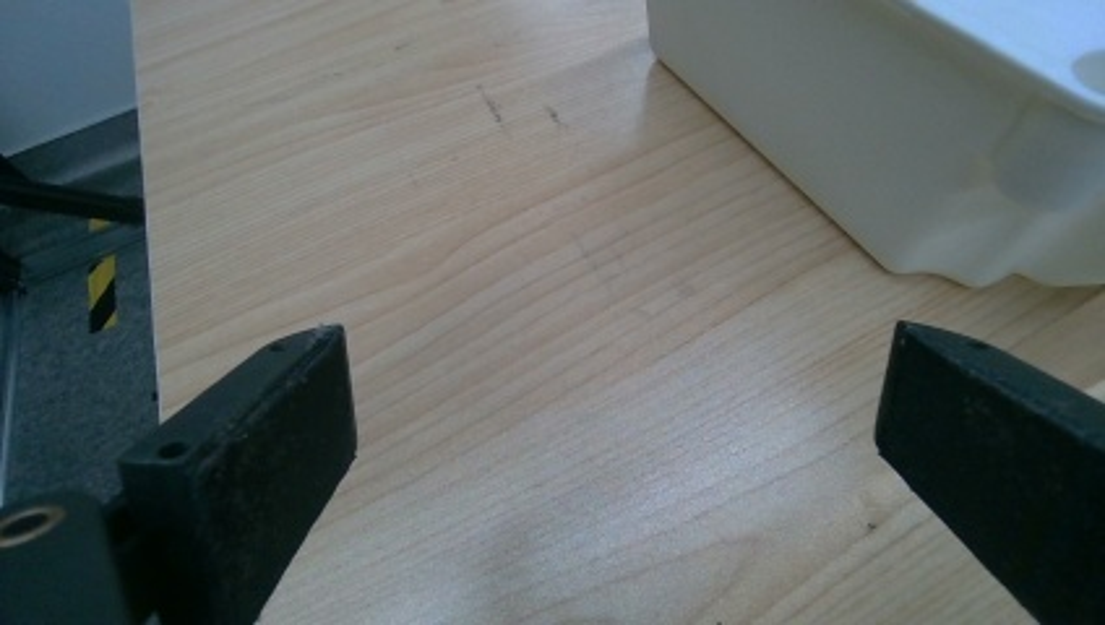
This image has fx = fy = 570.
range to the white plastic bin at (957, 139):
0.127 m.
